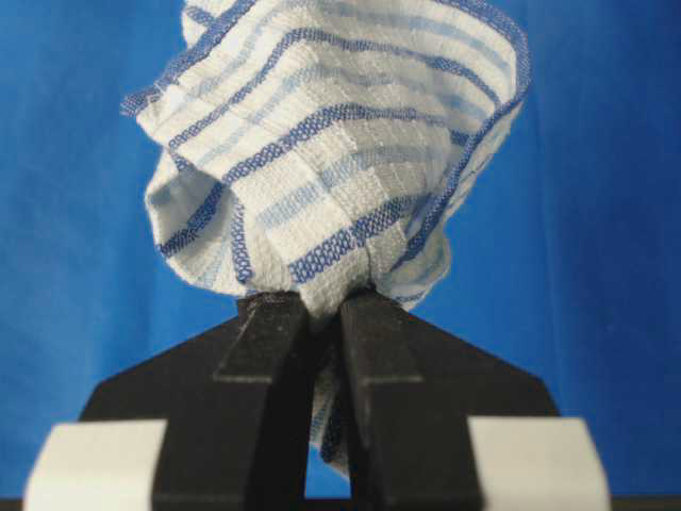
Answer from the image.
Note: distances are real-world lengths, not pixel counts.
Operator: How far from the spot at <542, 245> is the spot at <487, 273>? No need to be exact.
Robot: 5 centimeters
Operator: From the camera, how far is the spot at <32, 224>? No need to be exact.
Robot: 46 centimeters
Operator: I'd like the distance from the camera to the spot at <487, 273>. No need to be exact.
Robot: 49 centimeters
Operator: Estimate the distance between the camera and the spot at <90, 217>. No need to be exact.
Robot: 47 centimeters
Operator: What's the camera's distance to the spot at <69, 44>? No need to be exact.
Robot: 51 centimeters
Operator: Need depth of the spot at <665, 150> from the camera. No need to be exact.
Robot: 53 centimeters
